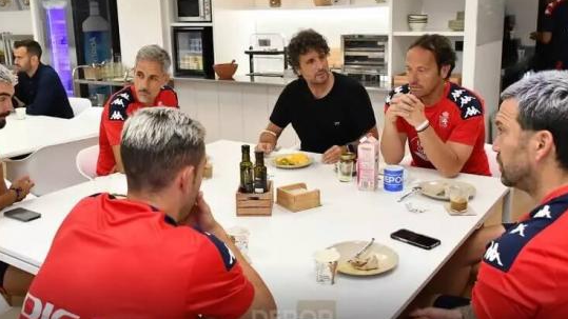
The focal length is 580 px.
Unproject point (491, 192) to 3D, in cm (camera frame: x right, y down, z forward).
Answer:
(84, 13, 234)

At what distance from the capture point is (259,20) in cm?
562

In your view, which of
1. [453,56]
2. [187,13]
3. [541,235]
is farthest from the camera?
[187,13]

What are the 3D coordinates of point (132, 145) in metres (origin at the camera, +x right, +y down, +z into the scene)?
(-0.36, -0.03, 1.38)

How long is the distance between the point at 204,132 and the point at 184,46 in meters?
4.21

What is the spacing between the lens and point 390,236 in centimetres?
190

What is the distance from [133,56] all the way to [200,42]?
88 cm

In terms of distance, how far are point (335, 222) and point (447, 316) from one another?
0.52 m

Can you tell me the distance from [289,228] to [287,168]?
2.52 ft

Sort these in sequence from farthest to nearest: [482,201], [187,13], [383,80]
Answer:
[187,13]
[383,80]
[482,201]

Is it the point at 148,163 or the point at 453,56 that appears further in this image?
the point at 453,56

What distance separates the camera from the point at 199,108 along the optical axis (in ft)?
18.1

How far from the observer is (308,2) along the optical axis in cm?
526

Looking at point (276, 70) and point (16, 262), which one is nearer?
point (16, 262)

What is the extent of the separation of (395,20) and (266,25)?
1.59 m

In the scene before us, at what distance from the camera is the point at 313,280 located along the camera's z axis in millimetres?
1615

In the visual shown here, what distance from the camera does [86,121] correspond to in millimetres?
4189

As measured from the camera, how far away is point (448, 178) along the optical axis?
2.52 m

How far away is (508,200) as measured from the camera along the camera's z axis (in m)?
2.52

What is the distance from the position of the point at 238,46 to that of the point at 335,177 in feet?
10.9

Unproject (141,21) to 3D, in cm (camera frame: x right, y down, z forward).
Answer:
(-137, -133, 561)

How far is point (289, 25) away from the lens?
5.42m

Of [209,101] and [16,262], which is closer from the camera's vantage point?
[16,262]
